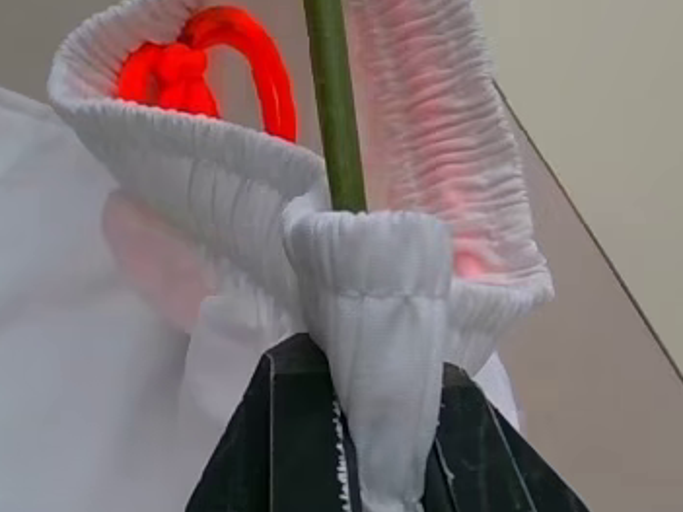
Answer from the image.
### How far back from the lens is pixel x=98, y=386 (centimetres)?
25

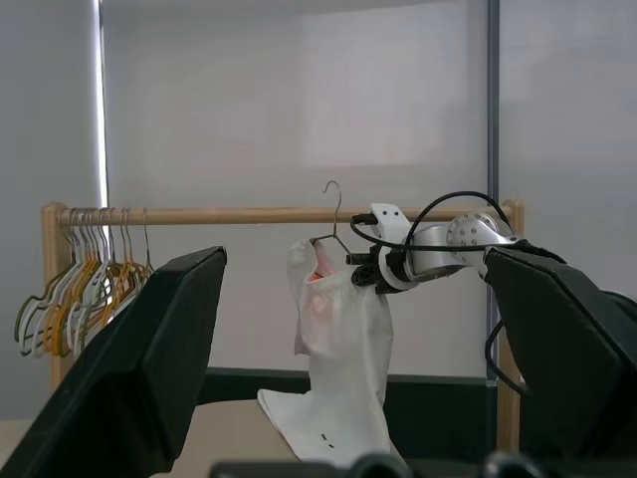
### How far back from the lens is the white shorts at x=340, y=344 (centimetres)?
59

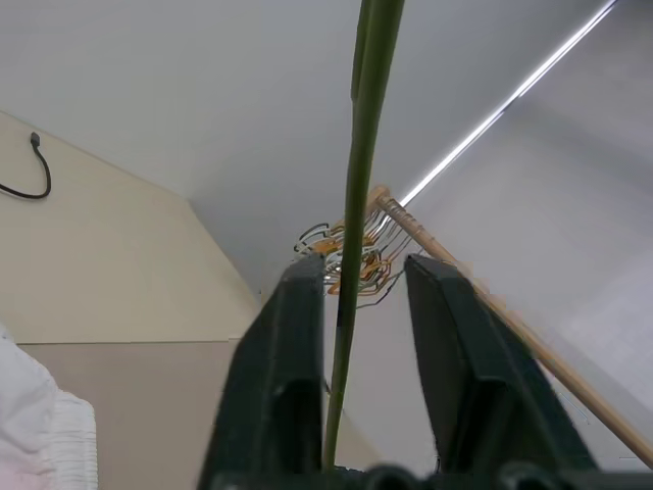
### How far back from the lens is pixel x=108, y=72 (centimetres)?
58

